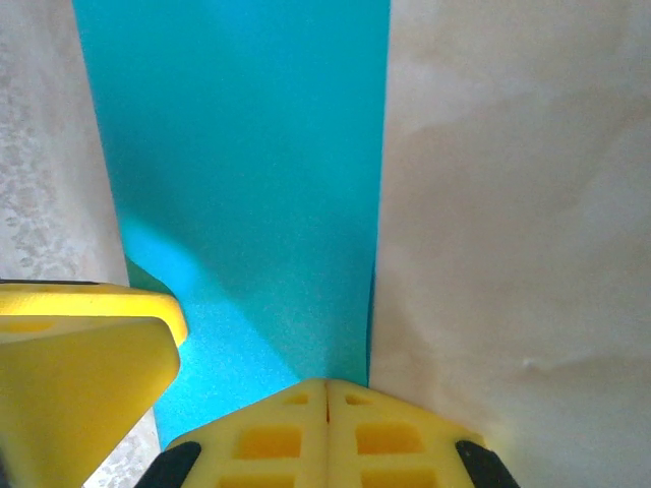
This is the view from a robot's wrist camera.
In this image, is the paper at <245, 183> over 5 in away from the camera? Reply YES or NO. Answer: NO.
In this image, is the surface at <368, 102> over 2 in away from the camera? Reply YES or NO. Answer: YES.
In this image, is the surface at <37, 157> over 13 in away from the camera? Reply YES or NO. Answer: NO.
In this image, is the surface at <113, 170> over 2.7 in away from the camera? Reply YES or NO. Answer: YES.
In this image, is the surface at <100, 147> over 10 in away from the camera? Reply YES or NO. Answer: NO.
